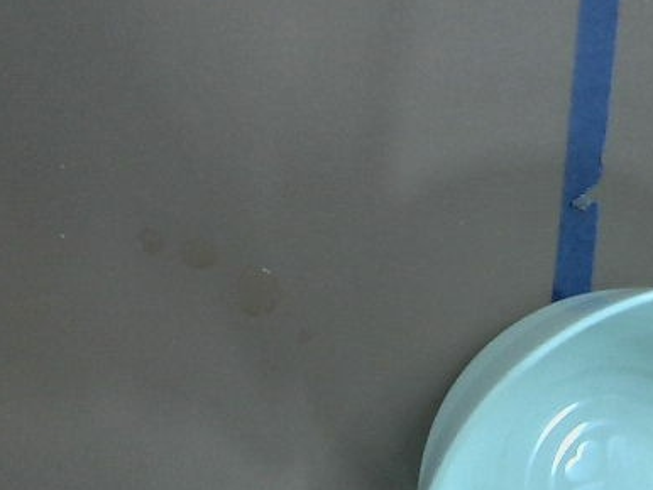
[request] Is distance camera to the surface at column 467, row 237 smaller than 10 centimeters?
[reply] no
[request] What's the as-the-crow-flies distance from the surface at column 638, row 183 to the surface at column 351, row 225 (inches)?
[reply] 2.8 inches
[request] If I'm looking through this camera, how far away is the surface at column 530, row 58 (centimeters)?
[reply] 18.1 centimeters
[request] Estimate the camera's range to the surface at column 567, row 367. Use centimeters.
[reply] 19.2 centimeters
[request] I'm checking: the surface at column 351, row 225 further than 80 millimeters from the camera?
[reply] yes
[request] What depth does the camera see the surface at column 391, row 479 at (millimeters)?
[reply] 200 millimeters
